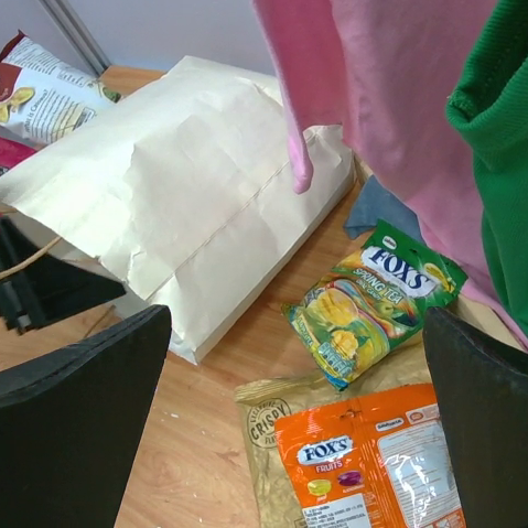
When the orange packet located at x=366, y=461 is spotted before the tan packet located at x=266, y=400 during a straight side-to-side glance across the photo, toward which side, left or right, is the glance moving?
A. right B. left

B

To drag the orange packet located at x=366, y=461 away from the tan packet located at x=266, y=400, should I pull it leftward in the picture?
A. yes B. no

B

